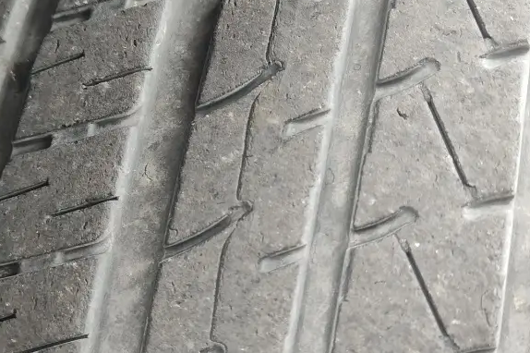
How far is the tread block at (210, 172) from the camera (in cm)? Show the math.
Edge pixels: (252, 99), (170, 245)
True size: about 3.4 cm
Size in pixels = sqrt((252 - 170)^2 + (245 - 99)^2) = 167 px
Focal length: about 630 px
Depth = focal length * true size / size in pixels = 630 * 3.4 / 167 = 12.8 cm
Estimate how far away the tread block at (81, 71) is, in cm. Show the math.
Edge pixels: (17, 138), (160, 3)
True size: about 4.3 cm
Size in pixels = sqrt((160 - 17)^2 + (138 - 3)^2) = 197 px
Depth = focal length * true size / size in pixels = 630 * 4.3 / 197 = 13.8 cm
